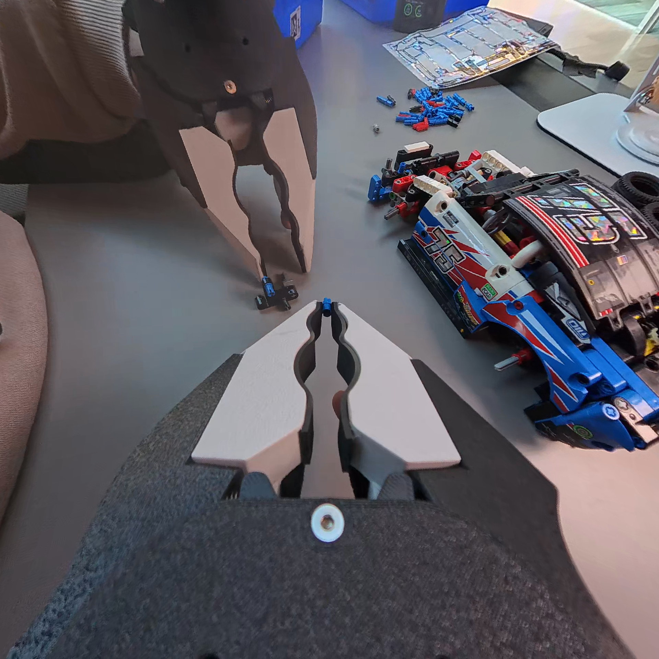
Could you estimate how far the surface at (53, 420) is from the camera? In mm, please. 164
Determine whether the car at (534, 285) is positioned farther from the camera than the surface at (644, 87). no
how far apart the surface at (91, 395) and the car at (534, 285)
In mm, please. 275
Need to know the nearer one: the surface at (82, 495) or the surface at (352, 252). surface at (82, 495)
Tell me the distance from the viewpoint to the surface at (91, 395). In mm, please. 171
